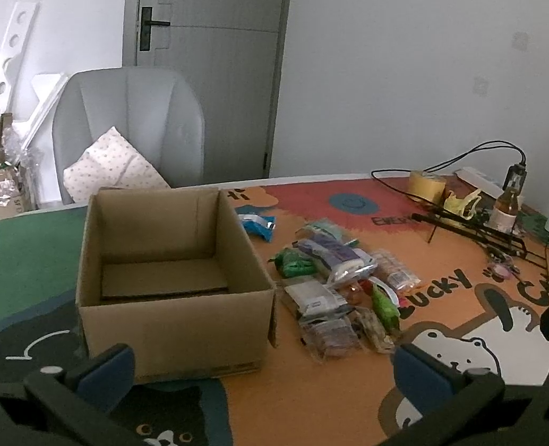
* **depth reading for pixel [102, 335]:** 27.0 cm.
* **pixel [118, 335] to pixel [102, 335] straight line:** 1.2 cm.
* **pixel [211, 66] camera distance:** 200.2 cm.
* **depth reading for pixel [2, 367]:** 29.8 cm.
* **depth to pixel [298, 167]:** 212.8 cm.
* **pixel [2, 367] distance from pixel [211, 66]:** 197.1 cm.
